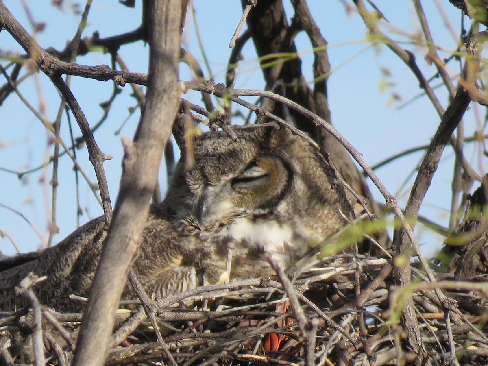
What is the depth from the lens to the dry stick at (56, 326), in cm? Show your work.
Edges: (42, 308), (75, 346)
Physical size parallel to the image plane ≈ 3.6 cm
Apparent size = √((75 − 42)² + (346 − 308)²) = 50 px
Focal length ≈ 9580 px
Distance = focal length × physical size ÷ apparent size = 9580 × 3.6 ÷ 50 = 689.8 cm
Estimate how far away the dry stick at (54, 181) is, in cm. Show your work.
Edges: (60, 103), (51, 243)
Physical size parallel to the image plane ≈ 10.5 cm
Apparent size = √((60 − 51)² + (243 − 103)²) = 140 px
Distance = focal length × physical size ÷ apparent size = 9580 × 10.5 ÷ 140 = 718.5 cm
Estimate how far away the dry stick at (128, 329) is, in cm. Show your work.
Edges: (144, 311), (110, 346)
Physical size parallel to the image plane ≈ 3.5 cm
Apparent size = √((144 − 110)² + (346 − 311)²) = 49 px
Distance = focal length × physical size ÷ apparent size = 9580 × 3.5 ÷ 49 = 684.3 cm
